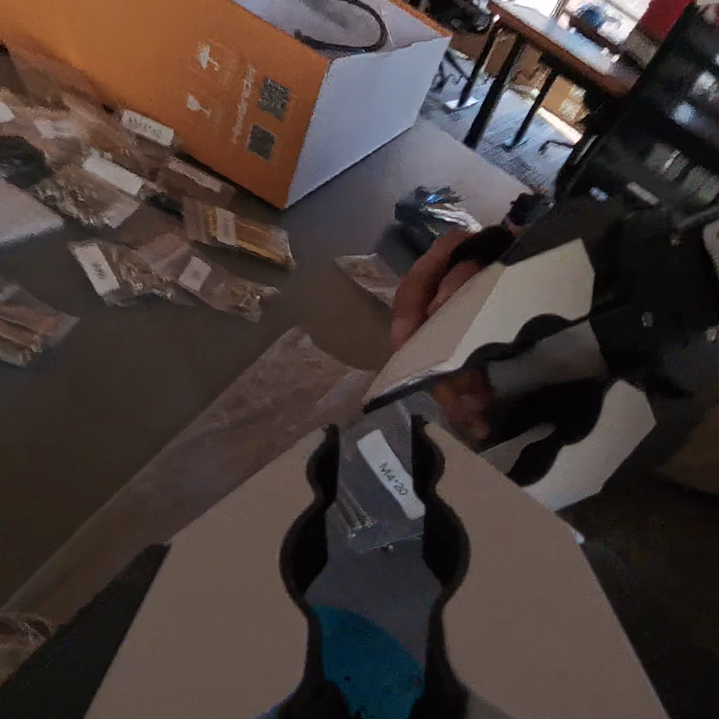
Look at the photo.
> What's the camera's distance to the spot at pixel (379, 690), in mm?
171
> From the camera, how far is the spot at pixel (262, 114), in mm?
378
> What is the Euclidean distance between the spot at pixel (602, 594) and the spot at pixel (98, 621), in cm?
7.0
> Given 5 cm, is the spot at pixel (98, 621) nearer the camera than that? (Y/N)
N
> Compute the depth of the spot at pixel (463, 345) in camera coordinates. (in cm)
17.4
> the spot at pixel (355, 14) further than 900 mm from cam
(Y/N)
N
